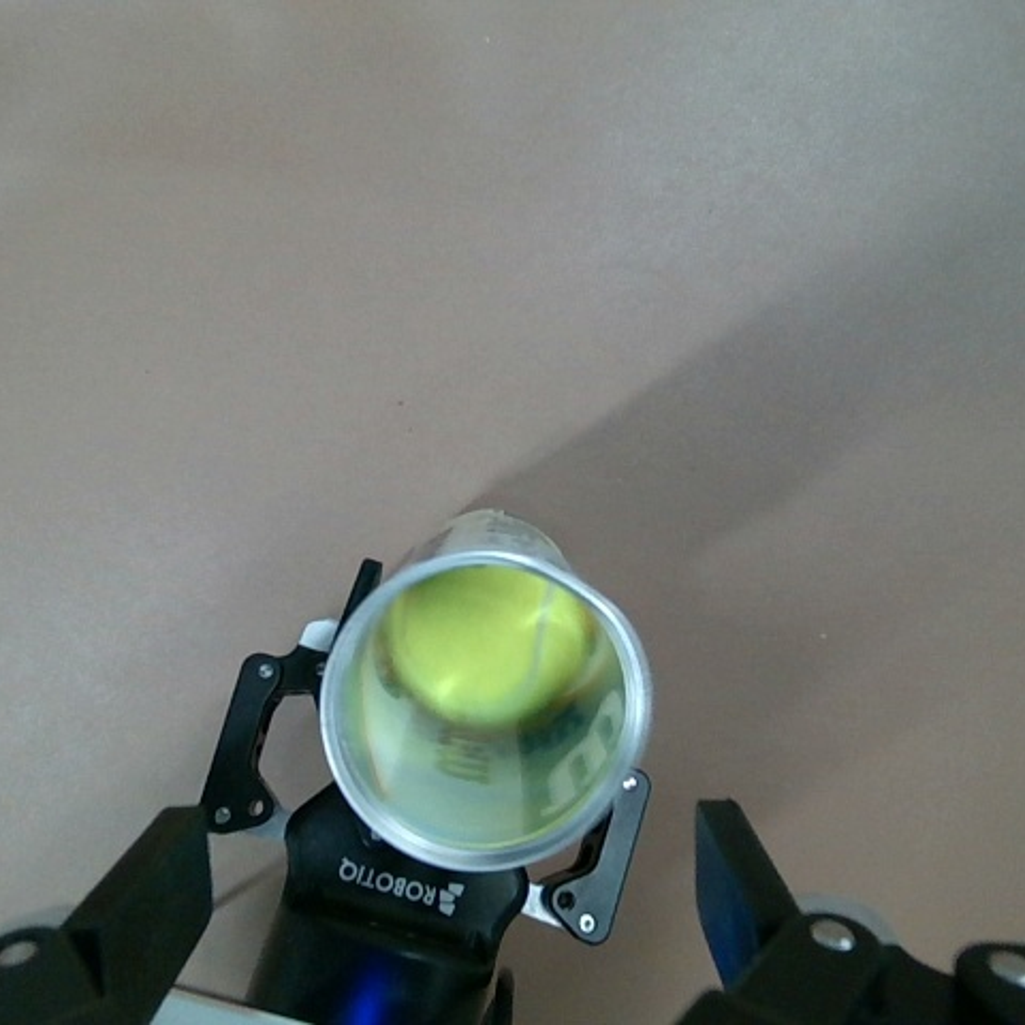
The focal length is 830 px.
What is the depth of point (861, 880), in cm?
42.6
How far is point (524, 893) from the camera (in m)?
0.216
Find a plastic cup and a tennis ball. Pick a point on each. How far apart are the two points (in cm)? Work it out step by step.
Plastic cup: pixel (487, 695), depth ≈ 22.0 cm
Tennis ball: pixel (487, 641), depth ≈ 21.8 cm
Gap across the image ≈ 1.5 cm
Depth gap = 22.0 - 21.8 = 0.2 cm
Distance = √(gap across the image² + depth gap²) = √(1.5² + 0.2²) = 1.5 cm
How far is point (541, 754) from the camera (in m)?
0.213
